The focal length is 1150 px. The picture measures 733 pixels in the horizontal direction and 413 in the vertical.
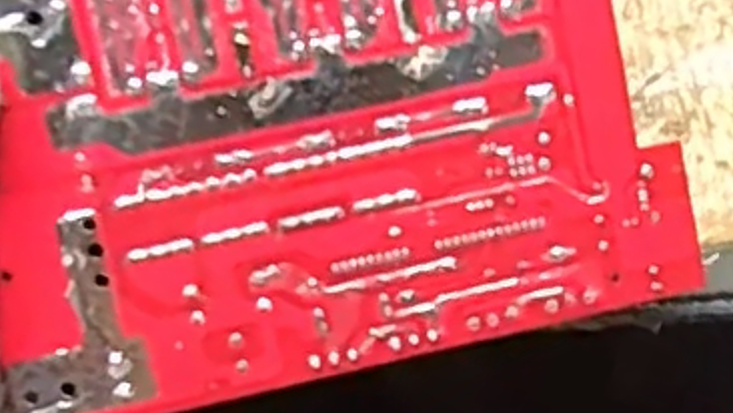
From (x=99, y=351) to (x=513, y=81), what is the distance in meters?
0.14

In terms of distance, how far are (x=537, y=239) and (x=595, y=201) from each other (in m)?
0.02

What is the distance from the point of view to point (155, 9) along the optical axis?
0.31 metres

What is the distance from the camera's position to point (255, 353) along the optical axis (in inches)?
12.74

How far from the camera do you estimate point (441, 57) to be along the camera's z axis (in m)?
0.32

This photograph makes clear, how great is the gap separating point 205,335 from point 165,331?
1.1cm

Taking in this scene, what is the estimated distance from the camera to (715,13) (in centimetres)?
38.2

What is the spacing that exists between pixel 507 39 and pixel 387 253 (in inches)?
2.71

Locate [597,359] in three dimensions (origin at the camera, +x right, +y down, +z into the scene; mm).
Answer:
(123, 81, 599)

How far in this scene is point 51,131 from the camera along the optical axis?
314 millimetres

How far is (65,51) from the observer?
1.030 ft

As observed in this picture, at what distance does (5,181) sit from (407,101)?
0.11 m

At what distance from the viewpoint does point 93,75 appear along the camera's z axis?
1.029ft

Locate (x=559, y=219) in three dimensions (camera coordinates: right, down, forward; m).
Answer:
(0.056, 0.004, 0.326)

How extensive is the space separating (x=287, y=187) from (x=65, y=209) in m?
0.06

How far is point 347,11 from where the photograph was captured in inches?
12.42

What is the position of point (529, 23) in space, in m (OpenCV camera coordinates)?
(0.046, -0.051, 0.318)

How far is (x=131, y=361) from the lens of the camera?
1.056 ft
